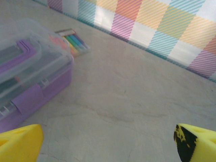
- Give the horizontal offset in the image from the fingertips to the markers located at 71,41.
- left by 12 centimeters
- Is the tool kit located at 28,79 positioned less than 48 centimeters from the arm's fingertips?
- yes
- I need the approach-axis distance from the fingertips to the markers located at 71,41.
- about 40 centimeters
